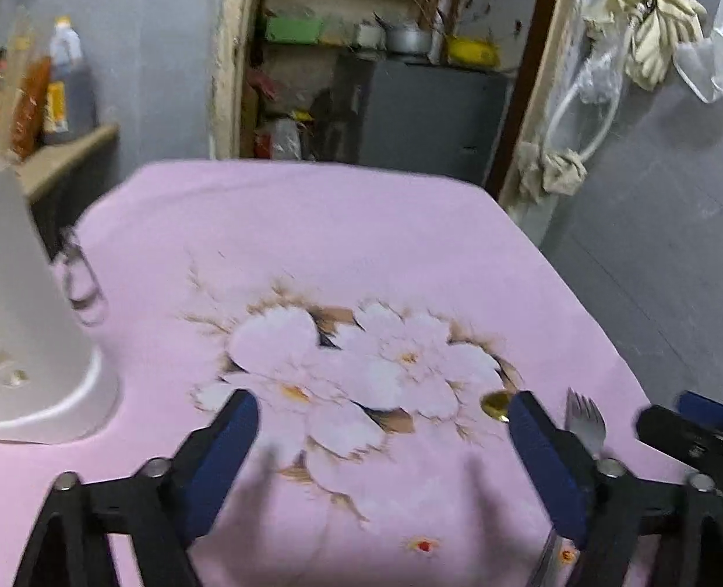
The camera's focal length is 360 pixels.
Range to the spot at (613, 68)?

~46.4 centimeters

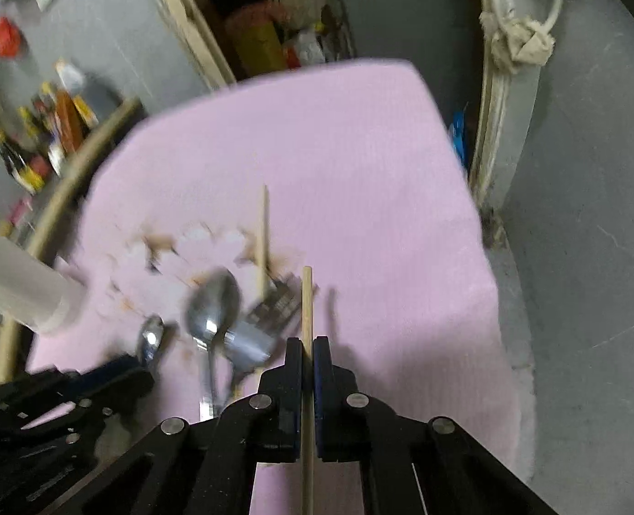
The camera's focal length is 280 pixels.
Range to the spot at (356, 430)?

~6.9 centimeters

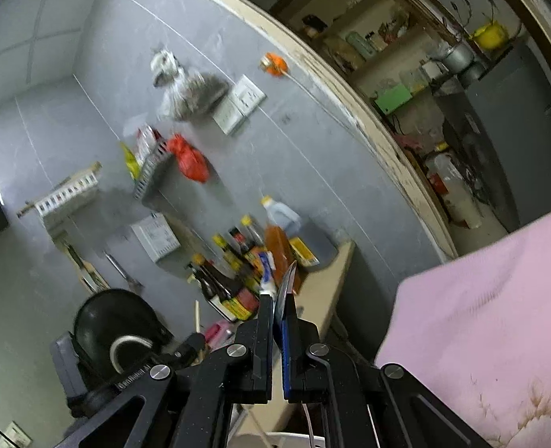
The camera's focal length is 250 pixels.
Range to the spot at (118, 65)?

~68.6 centimeters

